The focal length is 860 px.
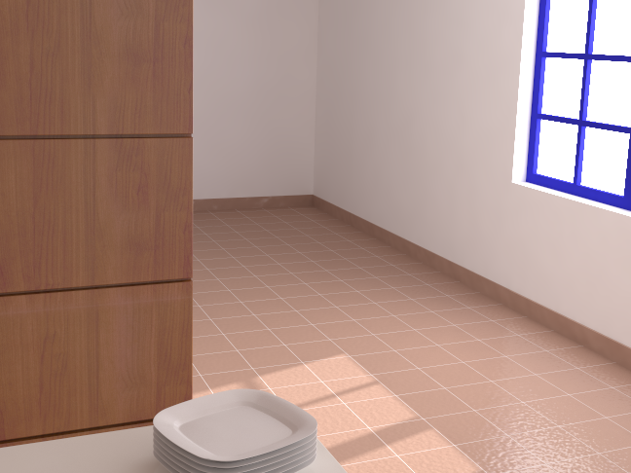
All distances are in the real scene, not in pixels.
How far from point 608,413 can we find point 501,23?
7.62 feet

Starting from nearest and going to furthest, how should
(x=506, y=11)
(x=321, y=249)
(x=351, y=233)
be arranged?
(x=506, y=11) < (x=321, y=249) < (x=351, y=233)

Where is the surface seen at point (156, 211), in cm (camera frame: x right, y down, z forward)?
(-43, -7, 233)

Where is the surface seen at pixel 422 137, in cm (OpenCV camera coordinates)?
(71, -66, 574)

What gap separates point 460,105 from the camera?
17.3 ft

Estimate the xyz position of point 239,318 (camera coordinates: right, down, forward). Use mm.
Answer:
(-400, 431, 4583)

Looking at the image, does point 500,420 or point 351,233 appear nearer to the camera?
point 500,420

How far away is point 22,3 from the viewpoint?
6.87ft

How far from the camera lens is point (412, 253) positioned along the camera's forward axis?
595cm

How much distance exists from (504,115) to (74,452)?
151 inches

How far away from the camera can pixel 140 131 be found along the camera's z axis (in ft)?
7.44

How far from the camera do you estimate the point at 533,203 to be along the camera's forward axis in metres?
4.64

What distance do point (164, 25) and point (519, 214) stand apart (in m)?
2.98

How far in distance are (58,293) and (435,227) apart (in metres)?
3.67

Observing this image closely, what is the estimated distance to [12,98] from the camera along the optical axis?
7.01ft

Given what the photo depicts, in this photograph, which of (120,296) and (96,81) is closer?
(96,81)

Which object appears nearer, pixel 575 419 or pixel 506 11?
pixel 575 419

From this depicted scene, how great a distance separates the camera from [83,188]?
2247 millimetres

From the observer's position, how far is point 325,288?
203 inches

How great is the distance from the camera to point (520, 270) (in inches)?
188

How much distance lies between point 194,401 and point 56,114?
1.03 meters

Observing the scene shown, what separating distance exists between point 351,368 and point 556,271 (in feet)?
4.26

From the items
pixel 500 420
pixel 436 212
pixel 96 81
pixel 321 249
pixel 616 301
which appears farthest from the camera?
pixel 321 249
